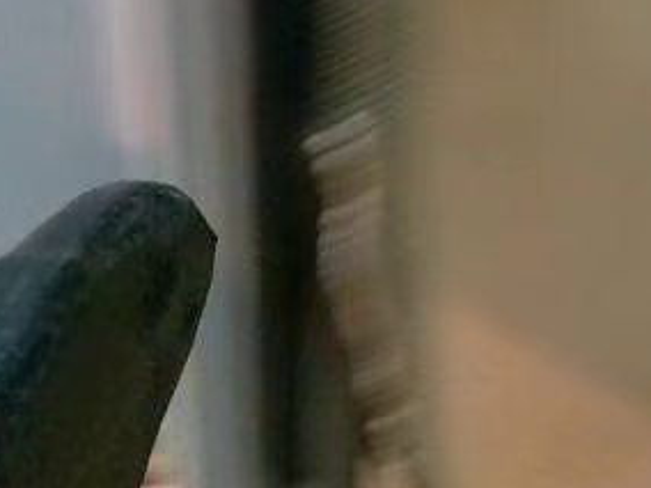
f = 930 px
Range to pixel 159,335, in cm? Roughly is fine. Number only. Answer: 9
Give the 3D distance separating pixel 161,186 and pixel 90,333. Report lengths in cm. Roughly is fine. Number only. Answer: 2
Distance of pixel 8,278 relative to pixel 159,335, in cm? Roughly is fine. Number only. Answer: 2
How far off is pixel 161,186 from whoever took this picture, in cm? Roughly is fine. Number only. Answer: 10
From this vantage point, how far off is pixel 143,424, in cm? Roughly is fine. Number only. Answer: 9
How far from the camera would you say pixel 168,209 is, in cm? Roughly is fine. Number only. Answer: 9
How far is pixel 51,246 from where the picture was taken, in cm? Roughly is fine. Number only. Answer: 8
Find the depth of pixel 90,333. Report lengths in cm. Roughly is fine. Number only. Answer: 8
